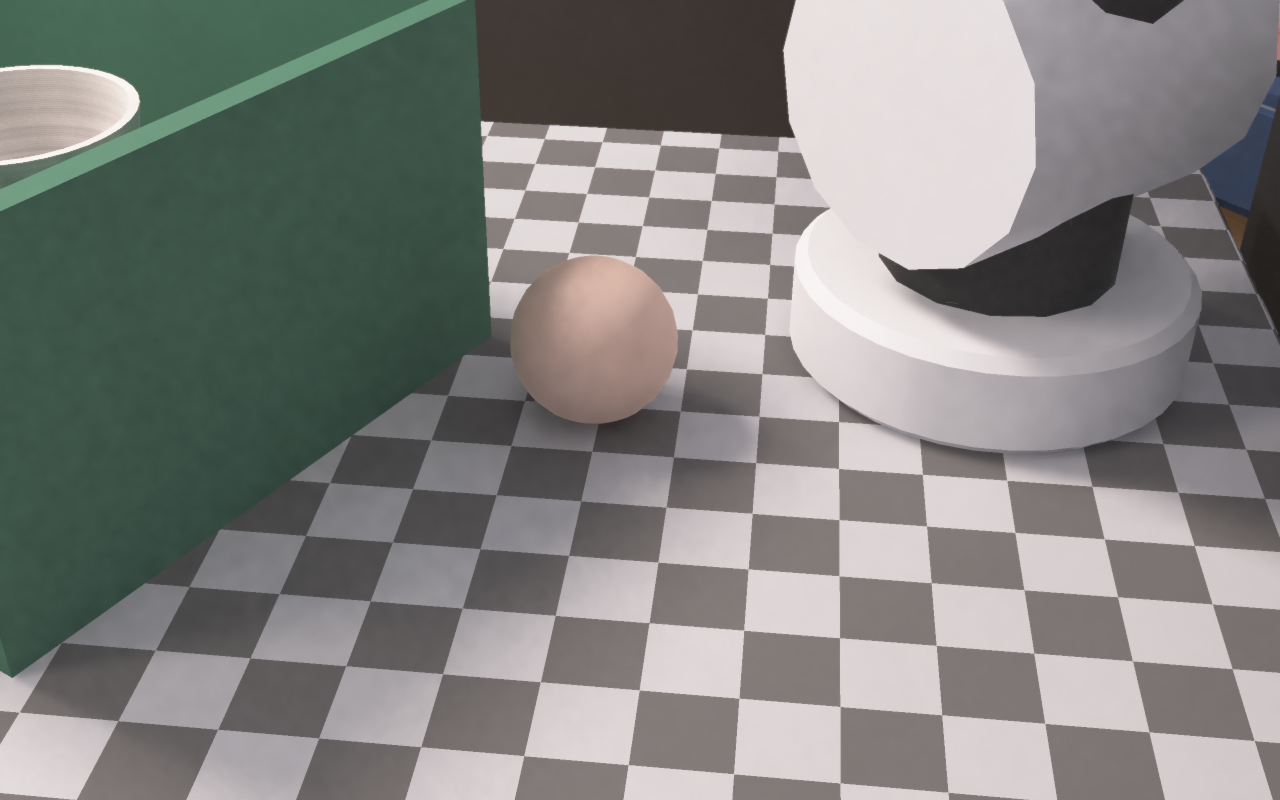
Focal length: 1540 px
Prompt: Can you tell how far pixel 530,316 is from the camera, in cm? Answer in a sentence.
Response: The camera is 46.2 cm from pixel 530,316.

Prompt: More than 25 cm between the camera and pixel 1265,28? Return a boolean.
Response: true

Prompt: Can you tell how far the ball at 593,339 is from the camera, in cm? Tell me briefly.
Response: Around 45.4 cm.

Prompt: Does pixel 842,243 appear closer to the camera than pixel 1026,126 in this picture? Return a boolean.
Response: false

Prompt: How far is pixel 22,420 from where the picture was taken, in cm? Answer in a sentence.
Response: Its depth is about 36.8 cm.

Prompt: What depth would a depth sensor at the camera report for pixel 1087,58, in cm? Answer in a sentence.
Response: It's about 41.2 cm away.

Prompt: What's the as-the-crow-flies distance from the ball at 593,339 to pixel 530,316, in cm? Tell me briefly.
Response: ~2.2 cm

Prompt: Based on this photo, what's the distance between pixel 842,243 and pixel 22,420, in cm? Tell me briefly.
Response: Best guess: 26.8 cm.

